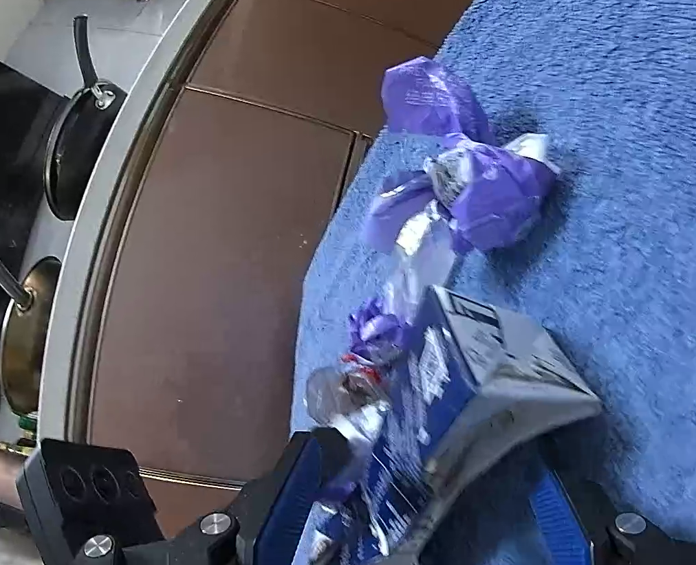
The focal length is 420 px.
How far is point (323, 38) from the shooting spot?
0.712m

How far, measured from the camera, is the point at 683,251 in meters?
0.086

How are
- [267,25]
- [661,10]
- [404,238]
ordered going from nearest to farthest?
[661,10] → [404,238] → [267,25]

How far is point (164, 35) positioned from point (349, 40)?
351mm

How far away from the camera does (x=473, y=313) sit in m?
0.114

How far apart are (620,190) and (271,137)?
2.008 feet

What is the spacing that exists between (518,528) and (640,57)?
0.174 meters

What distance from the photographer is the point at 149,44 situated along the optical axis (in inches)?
45.17

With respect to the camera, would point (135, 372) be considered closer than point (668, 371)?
No

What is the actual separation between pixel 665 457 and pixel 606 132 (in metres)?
0.108

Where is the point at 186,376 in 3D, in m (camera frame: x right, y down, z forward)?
(-0.229, 0.123, 0.551)

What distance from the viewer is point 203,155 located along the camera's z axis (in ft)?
1.994

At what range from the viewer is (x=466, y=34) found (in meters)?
0.241

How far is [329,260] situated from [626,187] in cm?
34.1

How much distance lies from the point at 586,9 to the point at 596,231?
0.368ft

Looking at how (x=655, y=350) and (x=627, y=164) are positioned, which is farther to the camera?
(x=627, y=164)

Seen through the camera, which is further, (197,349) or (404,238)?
(197,349)

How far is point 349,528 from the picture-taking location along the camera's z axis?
14.1cm

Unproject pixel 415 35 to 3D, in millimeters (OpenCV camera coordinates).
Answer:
(119, -537, 791)

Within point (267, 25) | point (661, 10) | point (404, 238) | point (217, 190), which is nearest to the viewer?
point (661, 10)

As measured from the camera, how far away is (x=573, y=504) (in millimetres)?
70

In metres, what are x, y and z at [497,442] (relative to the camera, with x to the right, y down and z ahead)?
(0.039, 0.042, 0.100)

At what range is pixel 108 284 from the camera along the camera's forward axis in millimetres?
532
